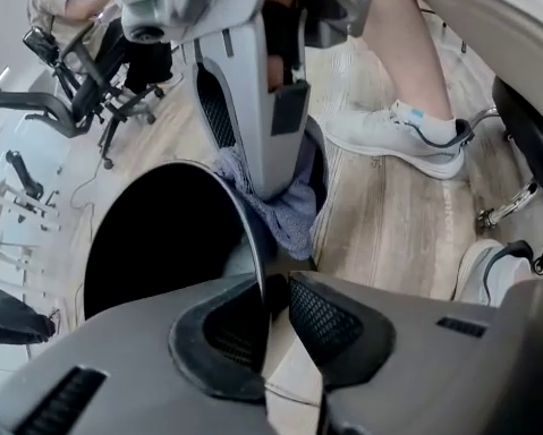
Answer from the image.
[request] Report the depth value at the spot at (x=313, y=202). Report lengths in cm. A rough figure will do. Answer in JSON.
[reply] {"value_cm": 12}
[request] Report the depth value at the spot at (x=371, y=203). Report lengths in cm. A rough figure will do. Answer in JSON.
[reply] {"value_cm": 30}
[request] Report the depth value at the spot at (x=399, y=184). Report lengths in cm. A rough figure will do. Answer in JSON.
[reply] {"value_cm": 29}
[request] Report the depth value at the spot at (x=382, y=101). Report lengths in cm. A rough figure will do. Answer in JSON.
[reply] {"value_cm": 35}
[request] Report the depth value at the spot at (x=236, y=78). Report lengths in cm. A rough figure will do. Answer in JSON.
[reply] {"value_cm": 6}
[request] Report the depth value at the spot at (x=192, y=53). Report lengths in cm. A rough figure will do. Answer in JSON.
[reply] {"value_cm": 7}
[request] The spot at (x=313, y=202) from the spot at (x=268, y=71), distance in cm? A rough figure will do. Answer in JSON.
[reply] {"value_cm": 9}
[request] For the log: distance between the spot at (x=192, y=53) and the spot at (x=382, y=101) in cm? A rough figure will do. Answer in JSON.
[reply] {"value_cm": 51}
